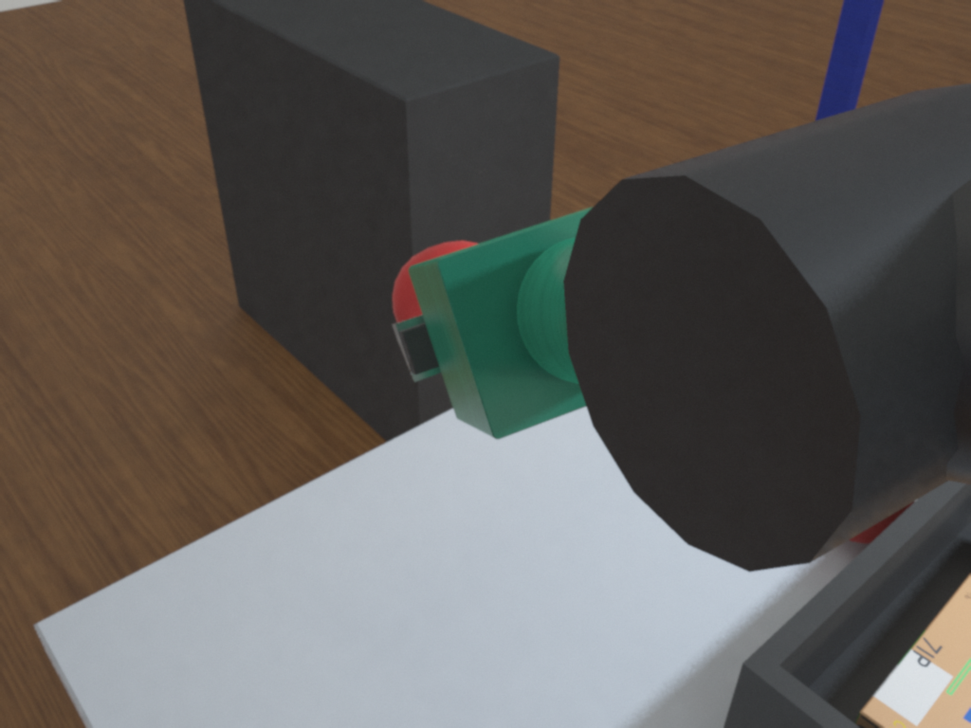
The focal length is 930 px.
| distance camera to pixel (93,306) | 222.8cm. |
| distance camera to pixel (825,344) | 12.2cm. |
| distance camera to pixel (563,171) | 283.1cm. |
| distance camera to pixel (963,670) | 47.0cm. |
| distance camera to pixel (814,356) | 12.4cm. |
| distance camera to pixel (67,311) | 221.1cm. |
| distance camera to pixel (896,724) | 44.6cm. |
